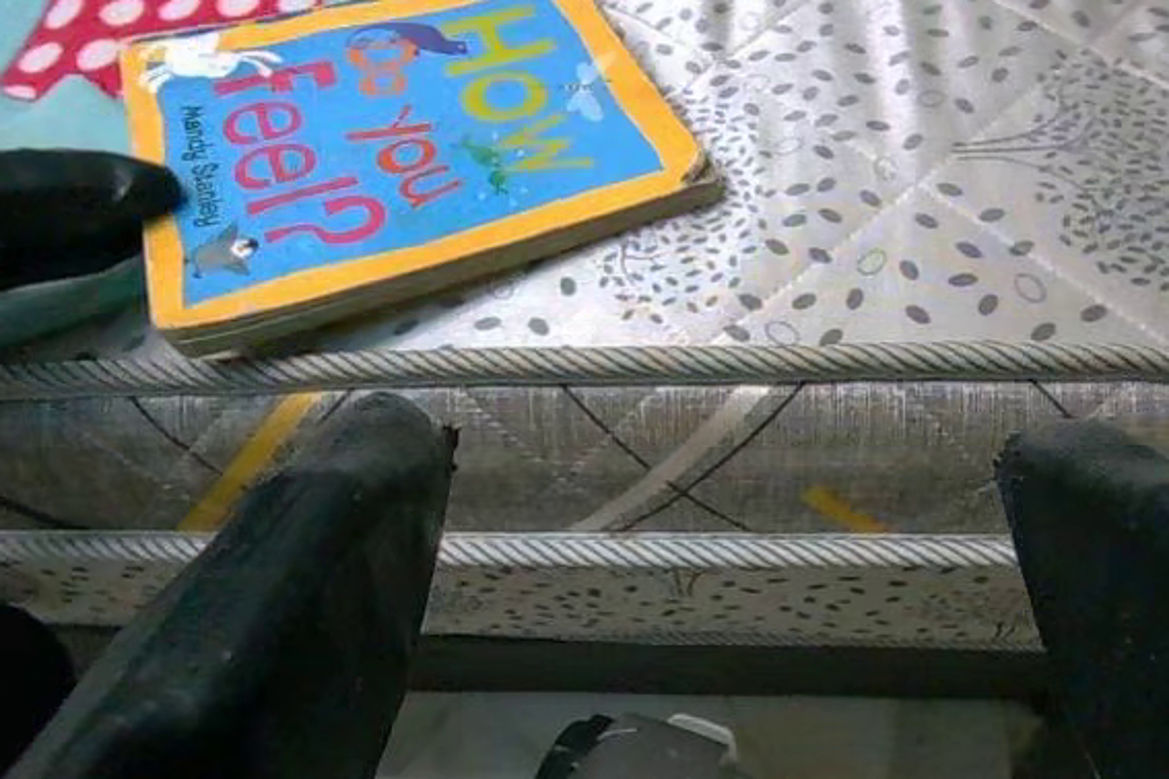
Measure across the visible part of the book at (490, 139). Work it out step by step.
True size ~ 17.5 cm
Edge pixels: (189, 198), (671, 105)
Apparent size = sqrt((671 - 189)**2 + (198 - 105)**2) = 491 px
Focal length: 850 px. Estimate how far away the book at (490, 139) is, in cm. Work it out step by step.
Depth = focal length * true size / apparent size = 850 * 17.5 / 491 = 30.3 cm
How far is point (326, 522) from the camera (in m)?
0.068
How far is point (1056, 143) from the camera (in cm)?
28.8
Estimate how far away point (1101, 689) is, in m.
0.080
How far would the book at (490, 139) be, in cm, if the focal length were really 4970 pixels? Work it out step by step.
Depth = focal length * true size / apparent size = 4970 * 17.5 / 491 = 177.1 cm
